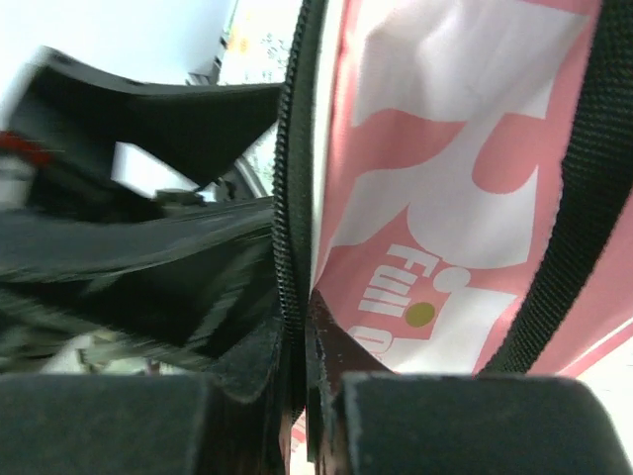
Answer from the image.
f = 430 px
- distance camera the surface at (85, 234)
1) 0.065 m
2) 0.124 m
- 2
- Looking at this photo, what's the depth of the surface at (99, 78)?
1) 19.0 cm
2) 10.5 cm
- 1
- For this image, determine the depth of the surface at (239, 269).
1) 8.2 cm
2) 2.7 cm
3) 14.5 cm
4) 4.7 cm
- 3
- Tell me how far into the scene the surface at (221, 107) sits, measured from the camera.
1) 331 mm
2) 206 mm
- 2
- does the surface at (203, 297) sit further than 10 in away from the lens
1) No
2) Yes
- 1
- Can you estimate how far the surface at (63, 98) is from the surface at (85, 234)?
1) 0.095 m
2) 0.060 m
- 1
